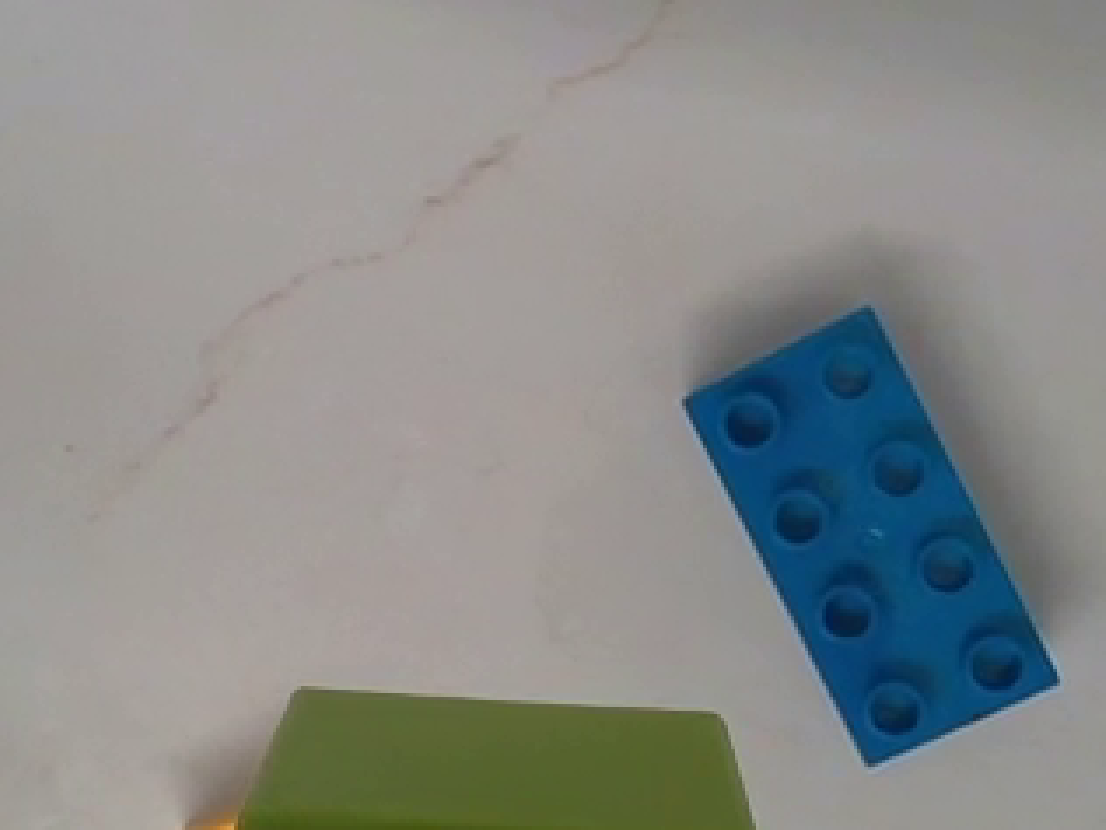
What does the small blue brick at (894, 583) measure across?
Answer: 1.2 inches
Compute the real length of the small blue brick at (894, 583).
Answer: 2.5 inches
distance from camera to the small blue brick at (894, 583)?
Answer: 8.2 inches
